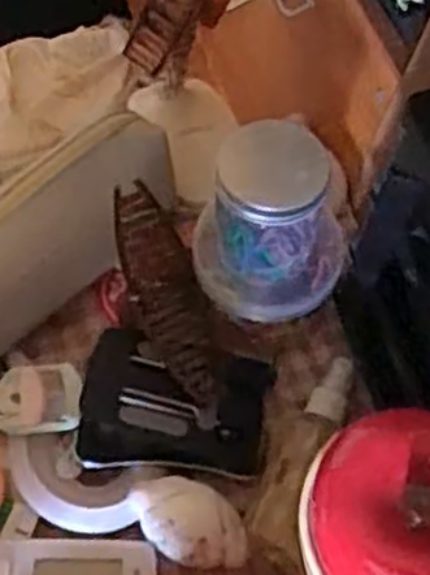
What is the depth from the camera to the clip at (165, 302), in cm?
48.2
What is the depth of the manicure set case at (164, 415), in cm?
47.0
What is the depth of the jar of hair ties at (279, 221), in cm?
45.5
